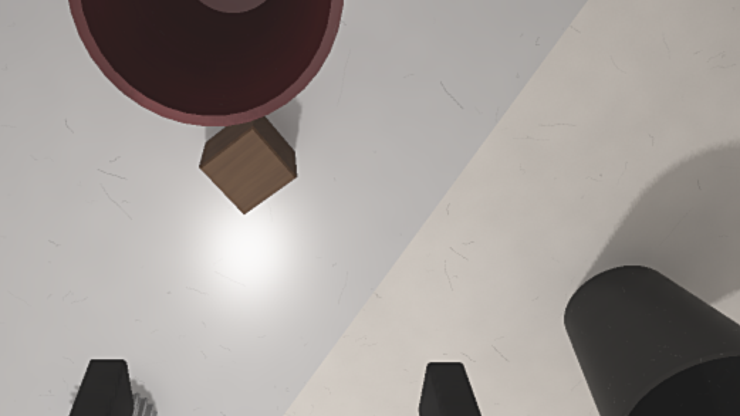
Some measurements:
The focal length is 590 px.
4 centimeters forward along the gripper axis — would that still leave it short of the cup at 646,347? (yes/no)

yes

In this wrist-cam shot, is the block on the left or the right side of the fingers?

left

Compute the distance from the fingertips to the spot at pixel 607,413. Answer in centimeters. Digits only.

18.4

Left or right of the claw is the cup at 646,347?

right

How far left or right of the fingertips is the spot at pixel 689,252? Answer in centimeters.

right 20.9

